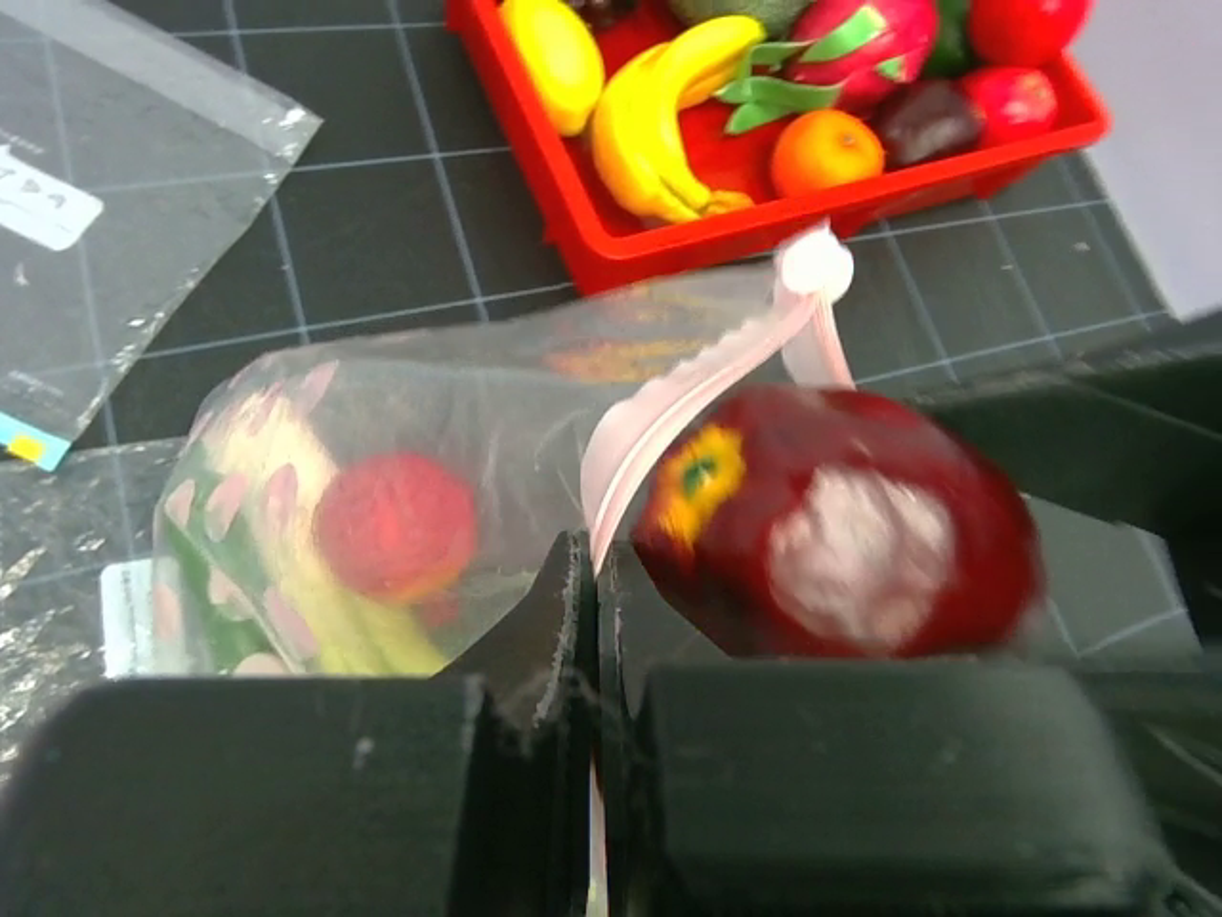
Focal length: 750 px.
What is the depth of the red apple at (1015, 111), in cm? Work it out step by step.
Physical size ≈ 5.5 cm
Opposite edges: (1001, 68), (1024, 139)
Size in the image = √((1024 − 1001)² + (139 − 68)²) = 75 px
Distance = focal length × physical size / size in the image = 750 × 5.5 / 75 = 55.0 cm
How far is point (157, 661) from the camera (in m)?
0.35
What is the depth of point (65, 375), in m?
0.39
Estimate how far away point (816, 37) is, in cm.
50.7
